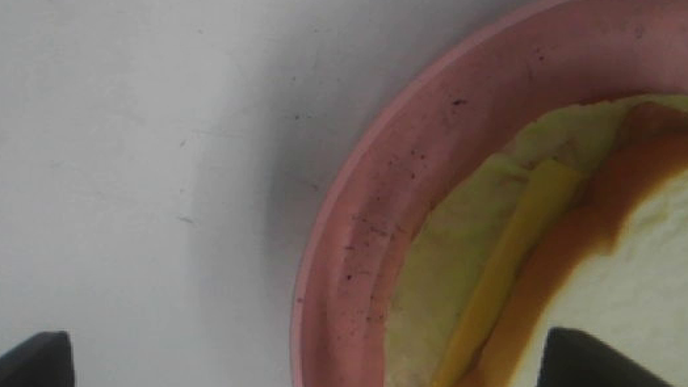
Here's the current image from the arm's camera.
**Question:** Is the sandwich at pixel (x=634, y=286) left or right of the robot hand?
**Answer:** Right

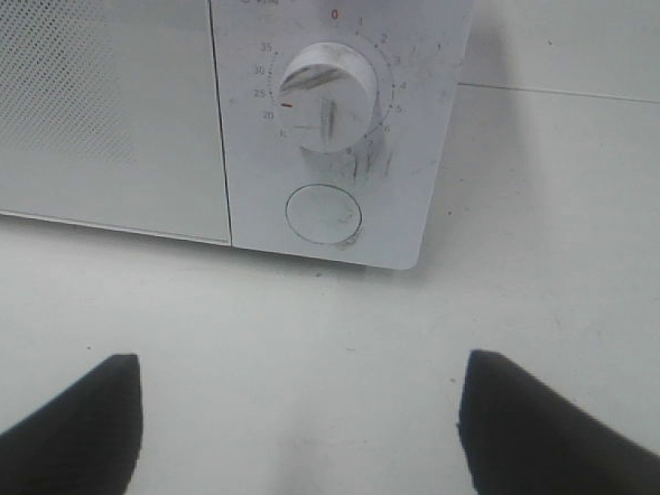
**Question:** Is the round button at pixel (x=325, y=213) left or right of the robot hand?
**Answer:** Right

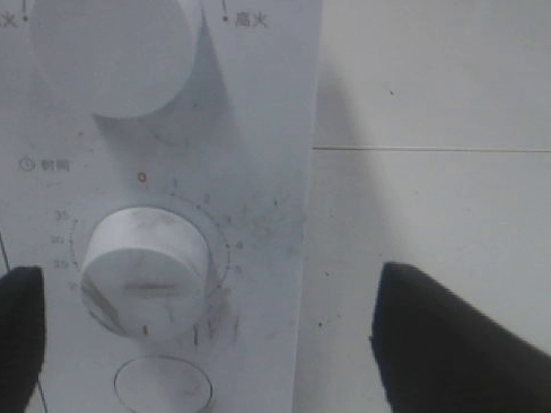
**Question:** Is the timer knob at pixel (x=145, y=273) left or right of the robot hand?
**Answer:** Left

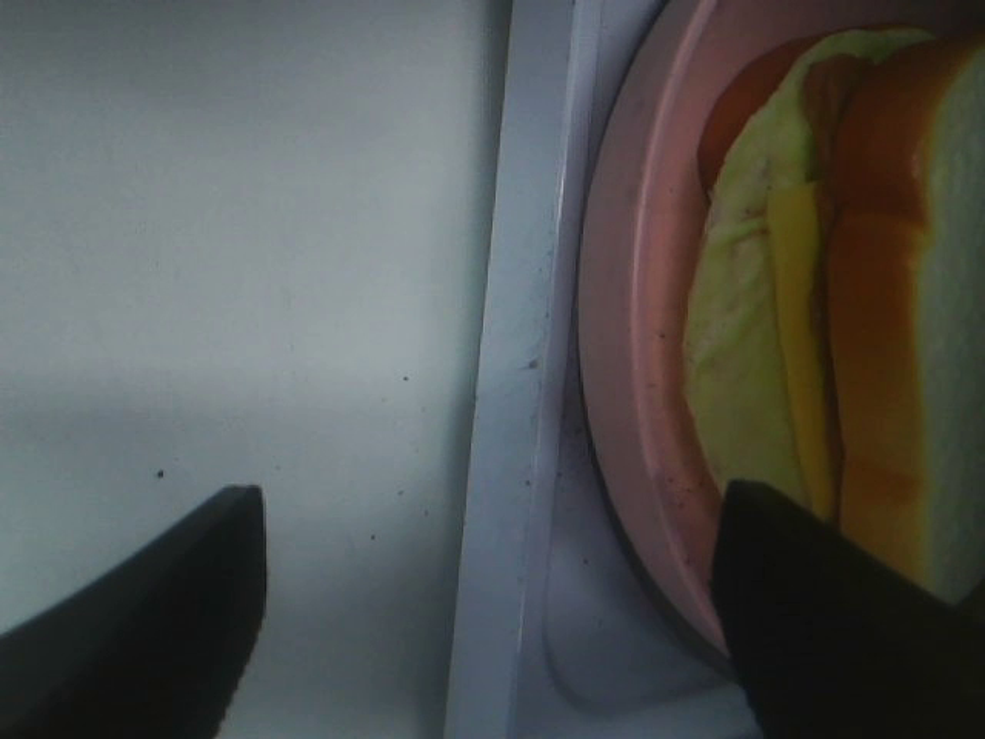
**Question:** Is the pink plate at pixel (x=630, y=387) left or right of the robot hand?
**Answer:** Right

